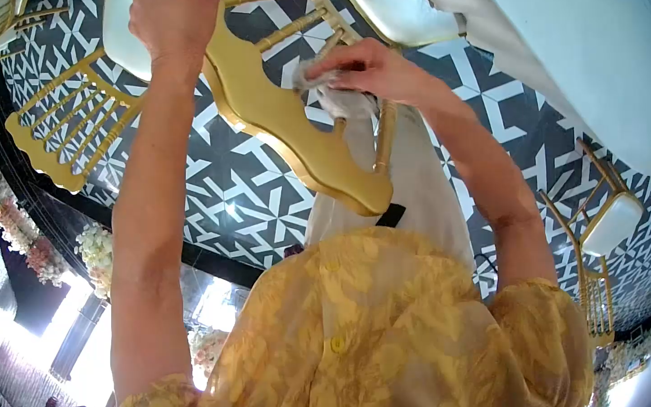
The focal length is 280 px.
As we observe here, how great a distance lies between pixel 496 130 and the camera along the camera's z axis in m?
1.085

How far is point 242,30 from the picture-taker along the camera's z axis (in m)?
0.992

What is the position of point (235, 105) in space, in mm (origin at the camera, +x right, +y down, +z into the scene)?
(-88, -98, 253)

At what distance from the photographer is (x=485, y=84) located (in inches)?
37.75

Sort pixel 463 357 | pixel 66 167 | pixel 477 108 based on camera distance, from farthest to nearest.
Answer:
pixel 477 108 > pixel 66 167 > pixel 463 357

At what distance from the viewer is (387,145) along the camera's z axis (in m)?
0.399

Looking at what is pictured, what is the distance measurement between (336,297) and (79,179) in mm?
771

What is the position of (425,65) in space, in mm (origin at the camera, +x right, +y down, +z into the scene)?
(421, -548, 968)

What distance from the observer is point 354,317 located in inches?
8.04

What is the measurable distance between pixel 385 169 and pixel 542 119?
1.168m

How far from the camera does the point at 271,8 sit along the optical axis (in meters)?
0.895

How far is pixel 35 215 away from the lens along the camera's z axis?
10.962 ft

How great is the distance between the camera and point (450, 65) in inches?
37.57

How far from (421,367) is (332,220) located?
0.372 metres

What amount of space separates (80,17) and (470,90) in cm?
213.5

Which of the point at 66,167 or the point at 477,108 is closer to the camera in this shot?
the point at 66,167

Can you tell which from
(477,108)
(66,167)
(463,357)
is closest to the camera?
(463,357)

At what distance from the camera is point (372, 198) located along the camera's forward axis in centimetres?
34.6

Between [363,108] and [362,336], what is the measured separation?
258 mm

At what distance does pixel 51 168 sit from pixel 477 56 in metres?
1.574

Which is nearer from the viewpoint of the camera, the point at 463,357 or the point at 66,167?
the point at 463,357

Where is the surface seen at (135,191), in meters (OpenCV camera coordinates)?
(-0.160, -0.009, 0.195)
